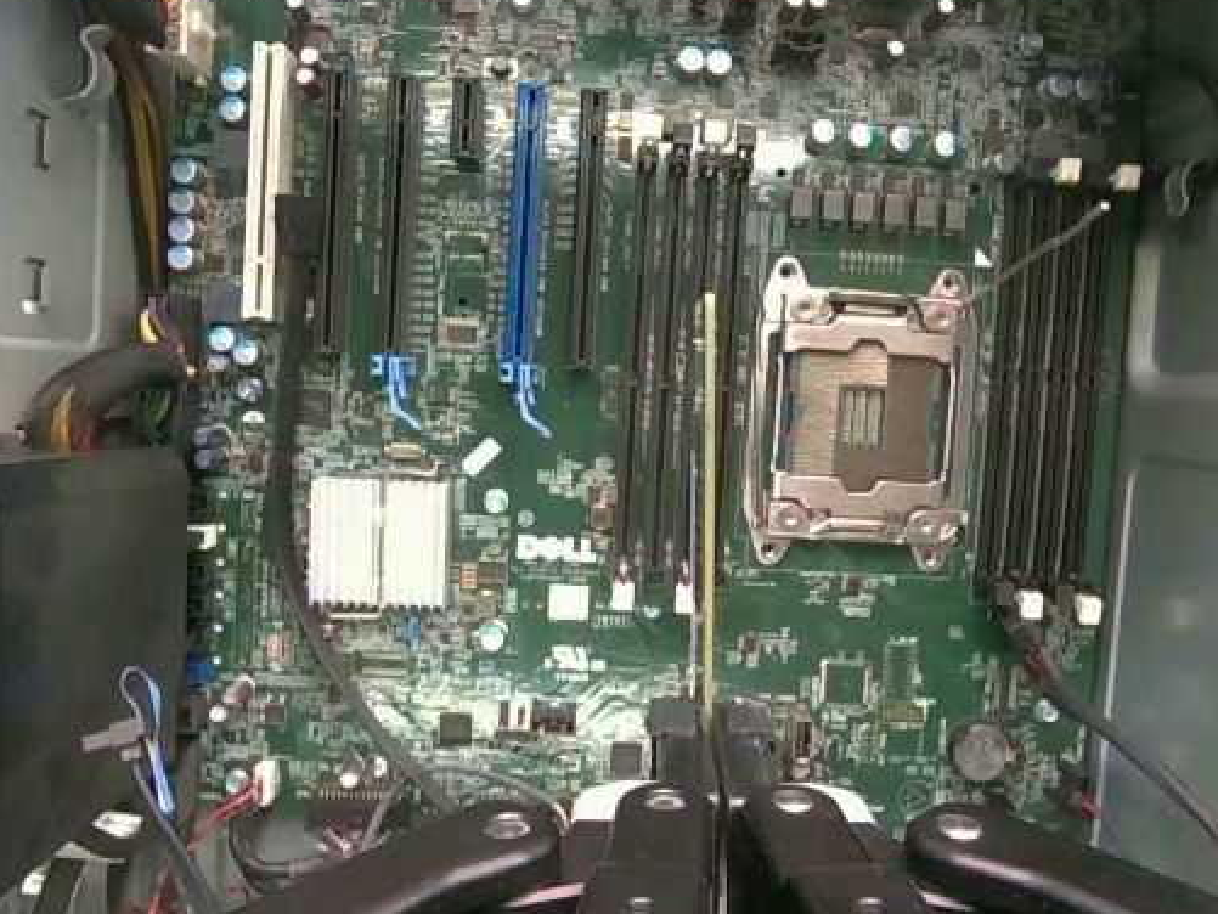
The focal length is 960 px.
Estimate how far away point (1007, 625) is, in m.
0.318
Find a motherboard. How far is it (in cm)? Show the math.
Pixel: (679, 412)
Opposite edges: (208, 354), (1117, 392)
Apparent size = sqrt((1117 - 208)**2 + (392 - 354)**2) = 910 px
Actual size ~ 30.6 cm
Distance from the camera = focal length * actual size / apparent size = 960 * 30.6 / 910 = 32.3 cm
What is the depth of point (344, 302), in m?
0.311
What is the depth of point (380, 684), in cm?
32.3
